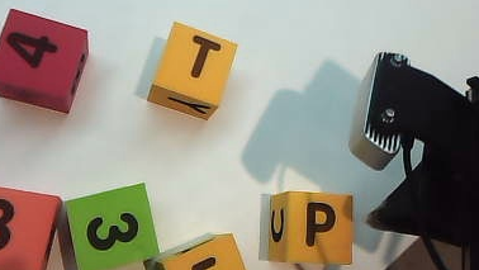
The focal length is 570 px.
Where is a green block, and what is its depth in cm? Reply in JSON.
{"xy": [112, 227], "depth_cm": 37.2}
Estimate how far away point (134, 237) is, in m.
0.375
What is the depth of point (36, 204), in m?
0.362
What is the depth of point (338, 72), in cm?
50.3
